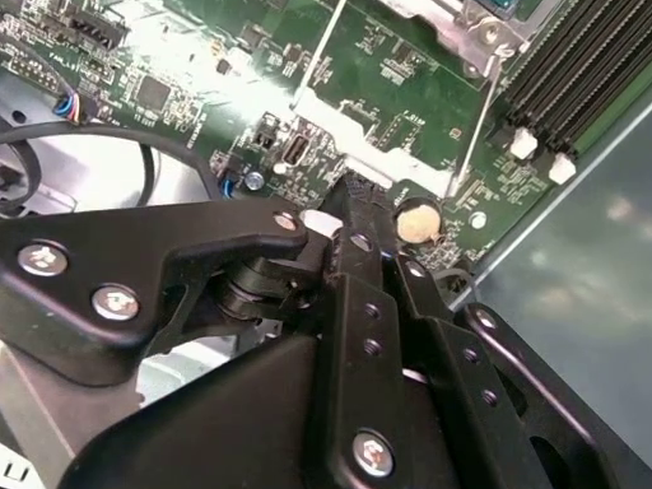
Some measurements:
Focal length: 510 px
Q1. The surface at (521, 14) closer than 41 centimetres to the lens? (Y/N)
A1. Y.

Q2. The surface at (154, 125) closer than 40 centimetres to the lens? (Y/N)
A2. Y.

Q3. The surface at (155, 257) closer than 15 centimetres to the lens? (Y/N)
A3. Y.

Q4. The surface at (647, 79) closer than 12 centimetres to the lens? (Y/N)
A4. N.

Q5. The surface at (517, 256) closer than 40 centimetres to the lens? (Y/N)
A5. Y.

